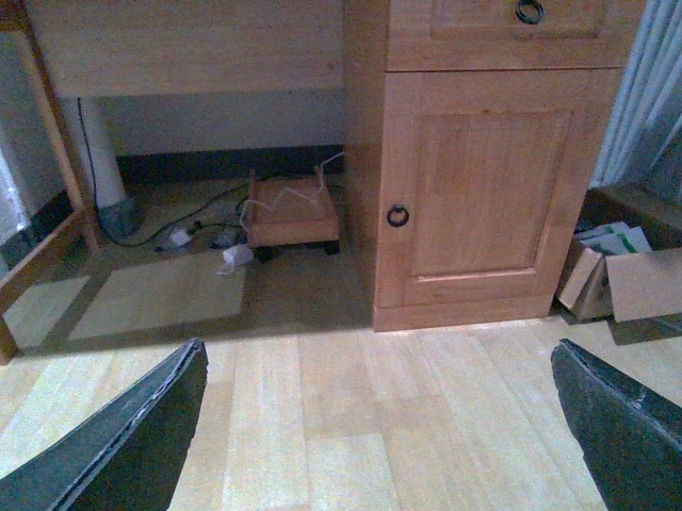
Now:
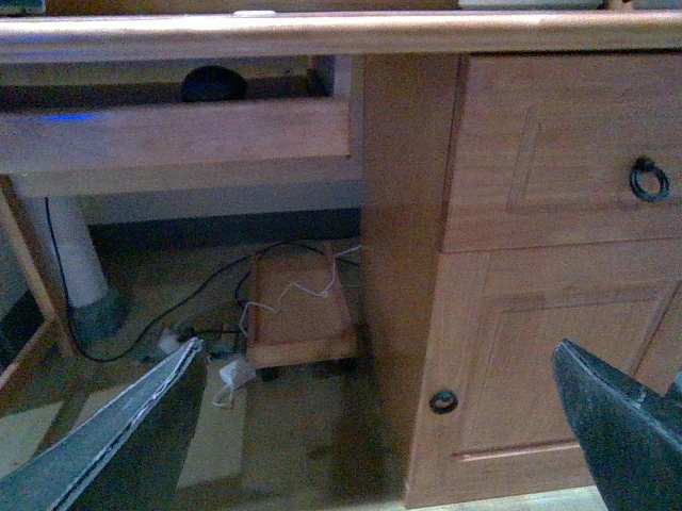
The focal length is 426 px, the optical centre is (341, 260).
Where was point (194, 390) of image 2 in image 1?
on the gripper
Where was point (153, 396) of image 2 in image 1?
on the gripper
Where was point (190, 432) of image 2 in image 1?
on the gripper
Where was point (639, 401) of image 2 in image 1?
on the gripper
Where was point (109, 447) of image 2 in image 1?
on the gripper
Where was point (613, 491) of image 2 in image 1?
on the gripper
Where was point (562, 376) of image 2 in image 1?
on the gripper
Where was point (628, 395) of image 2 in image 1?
on the gripper
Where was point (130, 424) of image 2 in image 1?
on the gripper
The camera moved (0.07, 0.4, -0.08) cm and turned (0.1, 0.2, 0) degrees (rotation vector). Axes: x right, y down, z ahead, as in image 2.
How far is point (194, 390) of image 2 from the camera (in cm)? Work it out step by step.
Same point in image 1: it moves with the camera, so can't triangulate
Depth by eye ≈ 9.3 cm
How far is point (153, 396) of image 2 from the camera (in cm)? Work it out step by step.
Same point in image 1: it moves with the camera, so can't triangulate
Depth by eye ≈ 7.8 cm
